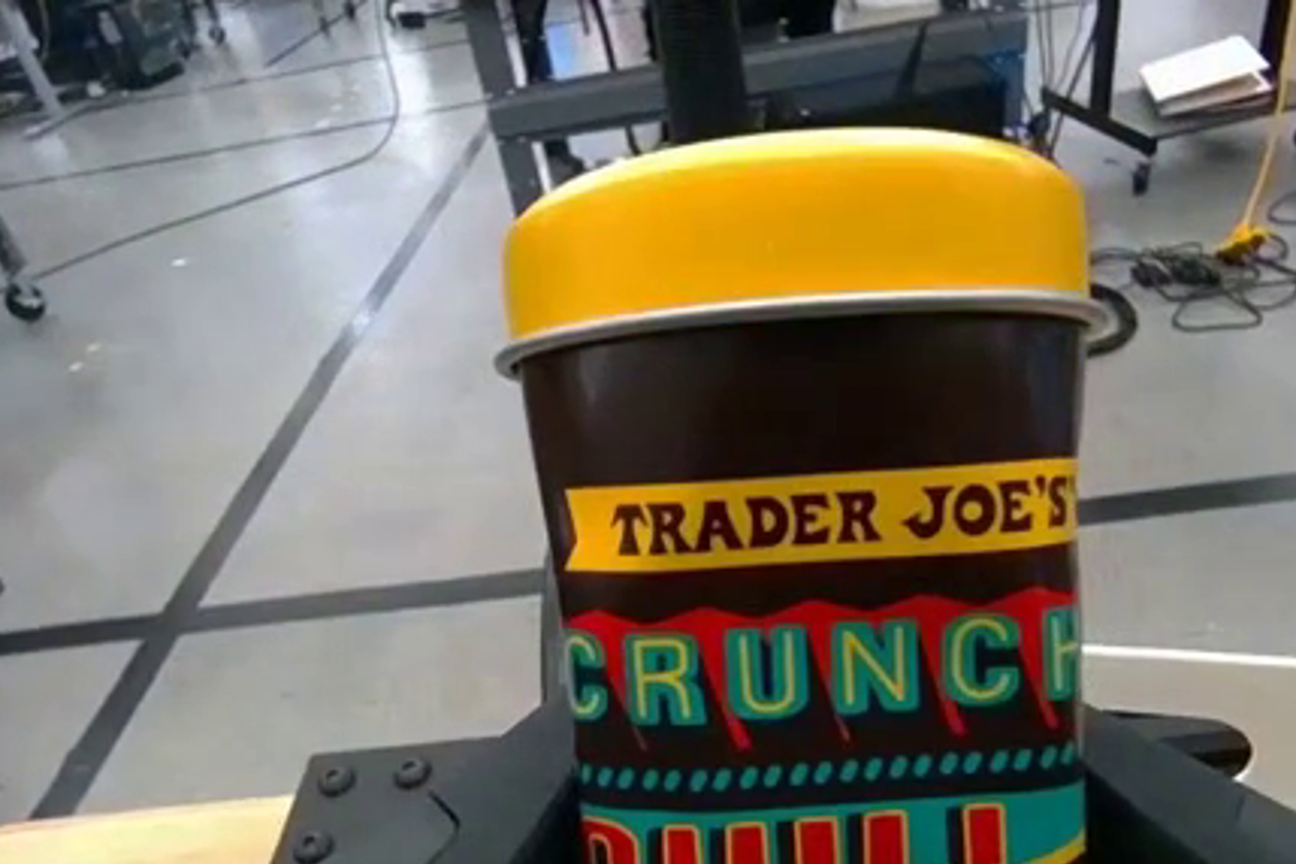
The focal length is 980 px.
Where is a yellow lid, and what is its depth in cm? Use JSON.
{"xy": [835, 209], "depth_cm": 6.4}
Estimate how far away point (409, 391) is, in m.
2.386
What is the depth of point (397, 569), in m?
1.807
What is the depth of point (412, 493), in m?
2.014
